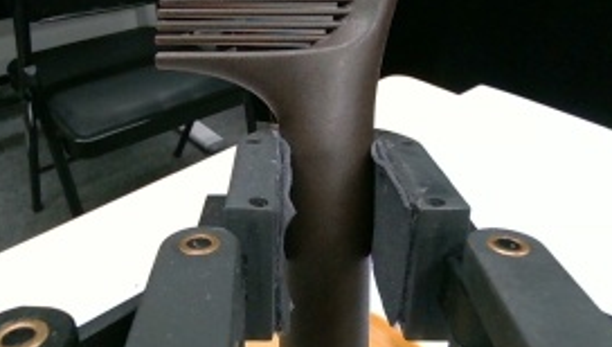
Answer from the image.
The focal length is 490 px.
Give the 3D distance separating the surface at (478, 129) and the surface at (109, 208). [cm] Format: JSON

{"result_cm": 30.9}

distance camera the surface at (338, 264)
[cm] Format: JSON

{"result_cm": 10.1}

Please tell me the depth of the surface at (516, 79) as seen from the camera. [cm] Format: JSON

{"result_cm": 116.0}

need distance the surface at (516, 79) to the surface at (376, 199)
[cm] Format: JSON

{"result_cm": 118.5}

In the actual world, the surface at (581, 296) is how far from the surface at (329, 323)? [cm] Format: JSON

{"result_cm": 5.2}

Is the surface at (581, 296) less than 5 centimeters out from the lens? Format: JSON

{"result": false}

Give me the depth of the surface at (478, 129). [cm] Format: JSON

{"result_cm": 43.0}

